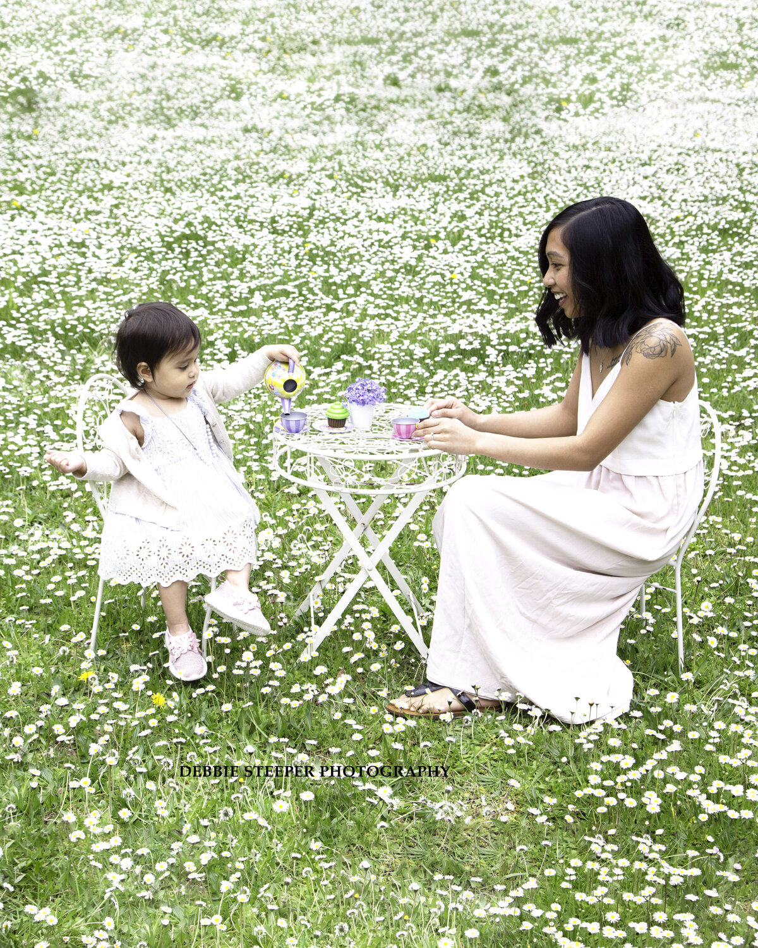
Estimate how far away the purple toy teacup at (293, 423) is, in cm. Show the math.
Opposite edges: (280, 421), (306, 421)
Actual size ≈ 10.5 cm
Apparent size = 306 - 280 = 26 px
Focal length ≈ 920 px
Depth = focal length * actual size / apparent size = 920 * 10.5 / 26 = 371.5 cm
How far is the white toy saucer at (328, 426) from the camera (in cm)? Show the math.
Opposite edges: (312, 424), (353, 427)
Actual size ≈ 17.2 cm
Apparent size = sqrt((353 - 312)^2 + (427 - 424)^2) = 41 px
Depth = focal length * actual size / apparent size = 920 * 17.2 / 41 = 386.0 cm
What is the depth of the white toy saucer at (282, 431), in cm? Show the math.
Opposite edges: (273, 427), (307, 432)
Actual size ≈ 14.3 cm
Apparent size = sqrt((307 - 273)^2 + (432 - 427)^2) = 34 px
Depth = focal length * actual size / apparent size = 920 * 14.3 / 34 = 386.9 cm
